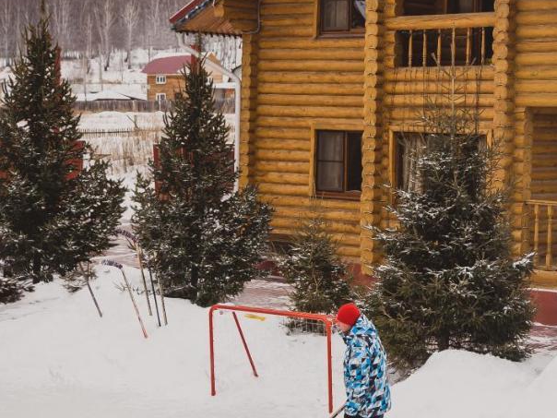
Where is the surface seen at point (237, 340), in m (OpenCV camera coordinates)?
(-0.51, 1.65, 15.07)

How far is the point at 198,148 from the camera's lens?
57.2ft

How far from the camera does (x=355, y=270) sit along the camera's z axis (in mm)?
19483

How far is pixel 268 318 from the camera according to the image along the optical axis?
15.7 meters

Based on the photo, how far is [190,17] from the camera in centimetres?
2162

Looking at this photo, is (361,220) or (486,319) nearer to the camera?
(486,319)

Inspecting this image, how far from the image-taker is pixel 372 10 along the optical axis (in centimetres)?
1857

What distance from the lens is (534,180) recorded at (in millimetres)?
18759

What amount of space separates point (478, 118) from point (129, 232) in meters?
13.6

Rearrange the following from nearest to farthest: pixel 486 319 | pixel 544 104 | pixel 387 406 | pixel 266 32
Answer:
pixel 387 406
pixel 486 319
pixel 544 104
pixel 266 32

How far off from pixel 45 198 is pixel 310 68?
5087mm

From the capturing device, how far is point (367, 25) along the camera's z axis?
18643mm

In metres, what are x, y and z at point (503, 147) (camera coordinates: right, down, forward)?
(3.25, -0.89, 16.93)

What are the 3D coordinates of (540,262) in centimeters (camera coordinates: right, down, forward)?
(413, 85, 1845)

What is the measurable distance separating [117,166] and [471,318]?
29.2 metres

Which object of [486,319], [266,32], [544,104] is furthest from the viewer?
[266,32]

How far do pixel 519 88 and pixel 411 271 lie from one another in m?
4.70

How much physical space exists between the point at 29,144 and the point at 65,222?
1.39 m

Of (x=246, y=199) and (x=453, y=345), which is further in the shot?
(x=246, y=199)

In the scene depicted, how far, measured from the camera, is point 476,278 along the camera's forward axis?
13.3 meters

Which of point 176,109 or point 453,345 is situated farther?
point 176,109

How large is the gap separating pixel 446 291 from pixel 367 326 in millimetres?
3444

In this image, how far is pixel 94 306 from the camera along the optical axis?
55.4ft
